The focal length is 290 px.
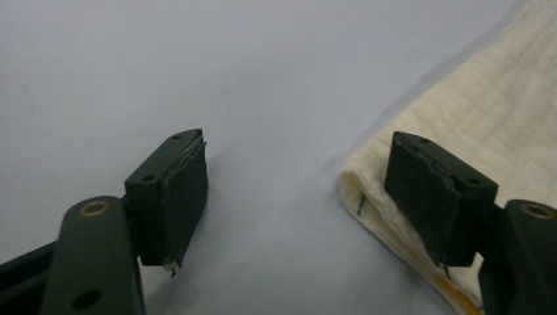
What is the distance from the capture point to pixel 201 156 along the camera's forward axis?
0.292 feet

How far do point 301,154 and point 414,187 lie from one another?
0.046 metres

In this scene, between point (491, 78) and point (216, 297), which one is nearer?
point (216, 297)

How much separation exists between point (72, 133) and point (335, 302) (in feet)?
0.381

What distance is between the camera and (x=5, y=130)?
11.1 cm

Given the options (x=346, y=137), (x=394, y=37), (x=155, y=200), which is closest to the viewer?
(x=155, y=200)

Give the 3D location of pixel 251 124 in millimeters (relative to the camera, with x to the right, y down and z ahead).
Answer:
(-11, -14, 118)

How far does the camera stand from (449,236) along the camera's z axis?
2.58 inches

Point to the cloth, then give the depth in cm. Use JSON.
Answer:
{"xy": [486, 124], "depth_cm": 10.9}

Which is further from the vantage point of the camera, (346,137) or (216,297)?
(346,137)

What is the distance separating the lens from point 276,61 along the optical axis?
5.29 inches

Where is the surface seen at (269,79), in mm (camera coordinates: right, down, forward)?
(-4, -36, 129)

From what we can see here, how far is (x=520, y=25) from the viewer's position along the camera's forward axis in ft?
0.496

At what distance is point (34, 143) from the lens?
109 mm

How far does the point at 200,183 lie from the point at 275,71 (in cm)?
6.9

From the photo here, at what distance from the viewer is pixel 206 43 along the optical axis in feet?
0.453

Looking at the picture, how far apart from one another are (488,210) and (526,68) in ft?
0.382

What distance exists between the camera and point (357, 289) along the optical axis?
0.091m
